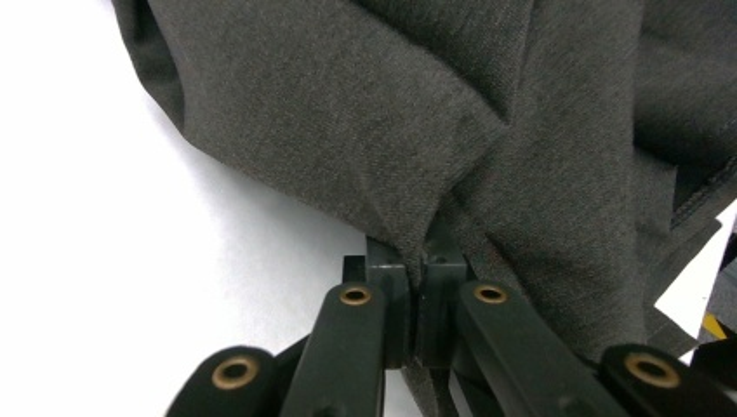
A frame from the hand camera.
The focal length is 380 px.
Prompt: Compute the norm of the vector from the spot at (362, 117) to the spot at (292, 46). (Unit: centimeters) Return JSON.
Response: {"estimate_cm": 2.3}

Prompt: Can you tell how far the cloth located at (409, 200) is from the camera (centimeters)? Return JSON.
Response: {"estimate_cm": 8.7}

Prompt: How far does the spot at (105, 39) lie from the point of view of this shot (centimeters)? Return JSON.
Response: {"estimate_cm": 17.8}

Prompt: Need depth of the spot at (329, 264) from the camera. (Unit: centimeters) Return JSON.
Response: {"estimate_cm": 15.6}

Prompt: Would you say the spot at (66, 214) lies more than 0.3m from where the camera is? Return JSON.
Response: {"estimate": false}

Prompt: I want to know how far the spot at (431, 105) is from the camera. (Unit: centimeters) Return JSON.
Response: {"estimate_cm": 9.1}

